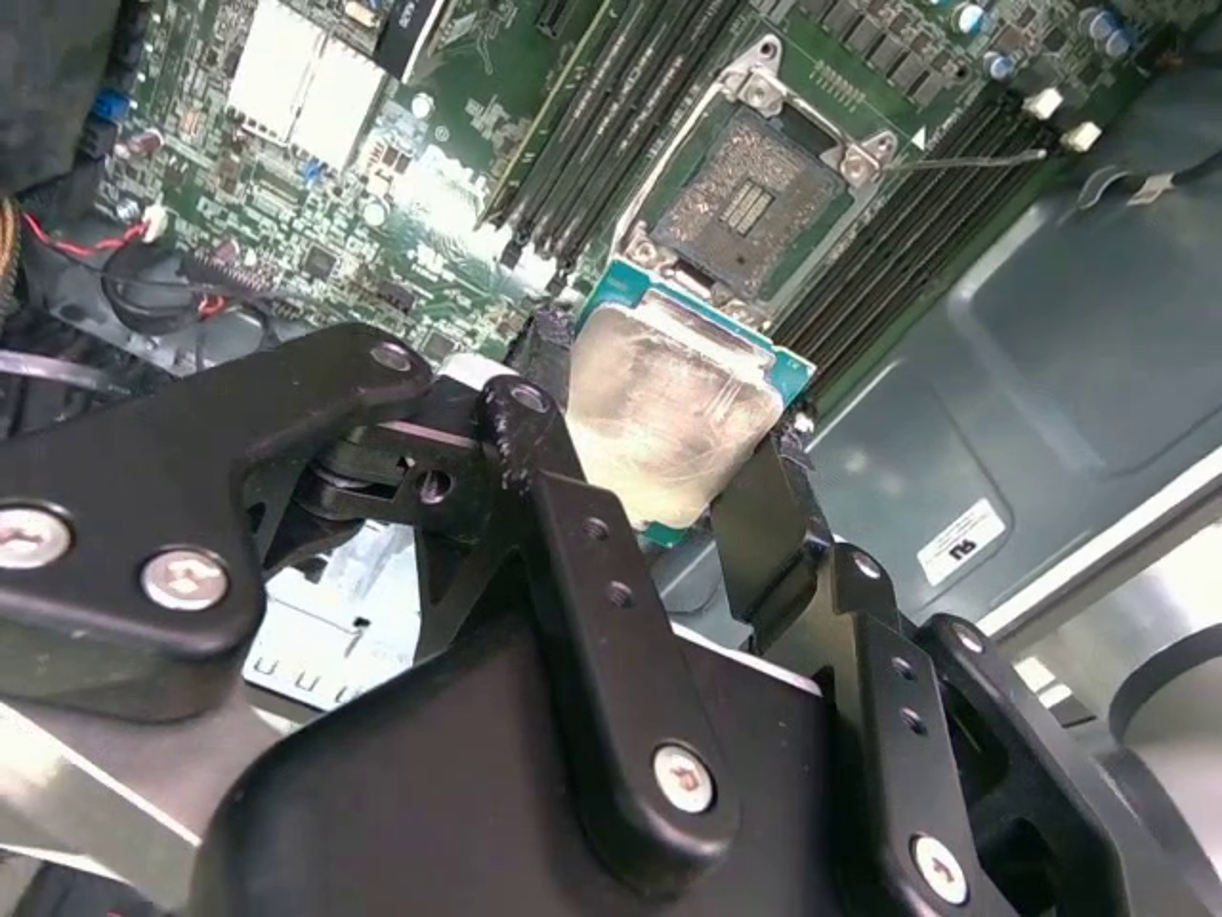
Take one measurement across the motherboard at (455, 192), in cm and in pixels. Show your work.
Real size ~ 36.2 cm
Endpoints: (104, 192), (1037, 192)
Apparent size = 1037 - 104 = 933 px
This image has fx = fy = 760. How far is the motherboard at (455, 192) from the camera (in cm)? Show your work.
Distance from the camera = focal length * real size / apparent size = 760 * 36.2 / 933 = 29.5 cm
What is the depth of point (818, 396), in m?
0.336
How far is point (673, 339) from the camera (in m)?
0.137
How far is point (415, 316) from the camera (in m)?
0.322
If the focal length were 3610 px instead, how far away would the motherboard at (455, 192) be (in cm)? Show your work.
Distance from the camera = focal length * real size / apparent size = 3610 * 36.2 / 933 = 140.1 cm
